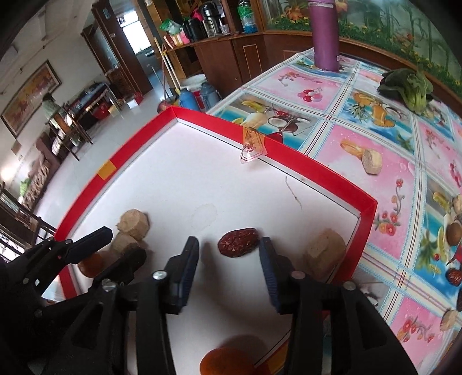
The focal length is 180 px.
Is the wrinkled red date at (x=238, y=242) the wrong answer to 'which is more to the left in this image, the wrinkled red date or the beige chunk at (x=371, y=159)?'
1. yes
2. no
2
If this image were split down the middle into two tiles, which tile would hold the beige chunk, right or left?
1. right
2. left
1
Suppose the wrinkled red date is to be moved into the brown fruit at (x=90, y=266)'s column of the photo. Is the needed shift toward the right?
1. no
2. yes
1
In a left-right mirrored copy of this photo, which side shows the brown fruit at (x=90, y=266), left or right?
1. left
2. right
2
